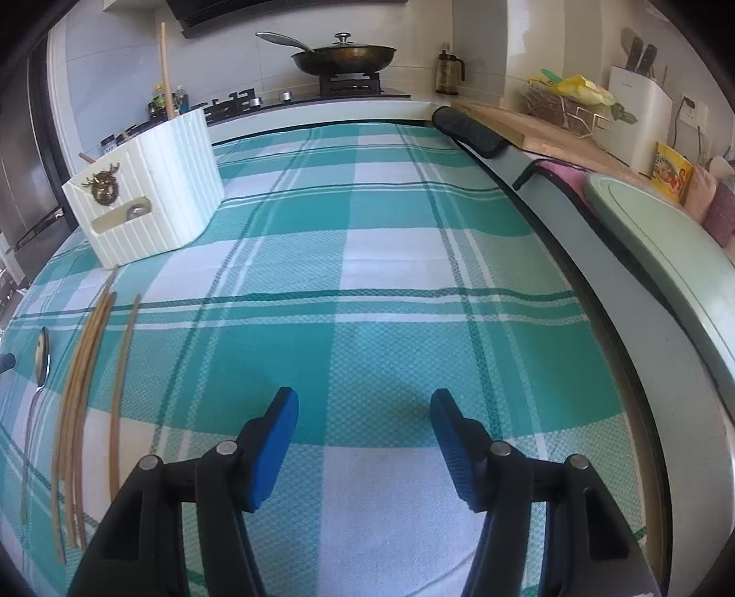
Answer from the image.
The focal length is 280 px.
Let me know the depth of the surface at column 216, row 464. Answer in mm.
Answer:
Roughly 64 mm.
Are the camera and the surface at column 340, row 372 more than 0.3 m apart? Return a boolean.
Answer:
False
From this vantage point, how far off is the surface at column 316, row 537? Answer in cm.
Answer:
Roughly 9.1 cm.
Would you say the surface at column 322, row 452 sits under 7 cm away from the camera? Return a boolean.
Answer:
False
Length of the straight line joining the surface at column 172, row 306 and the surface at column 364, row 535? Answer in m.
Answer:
Roughly 0.200 m.
